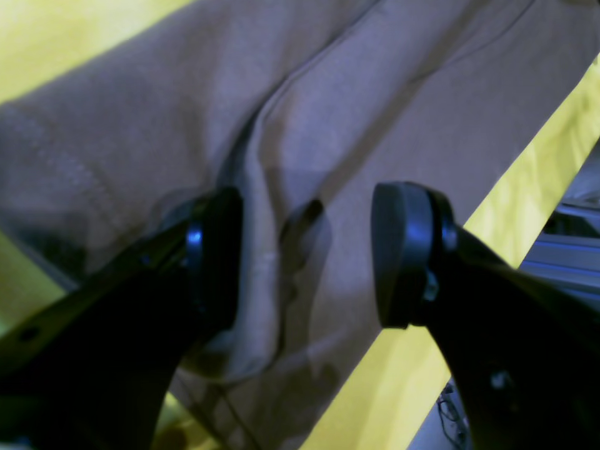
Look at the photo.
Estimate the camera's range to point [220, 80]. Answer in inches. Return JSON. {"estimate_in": 5.1}
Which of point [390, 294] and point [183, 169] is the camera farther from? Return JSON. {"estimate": "point [183, 169]"}
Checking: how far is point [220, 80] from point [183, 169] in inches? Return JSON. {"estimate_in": 1.4}
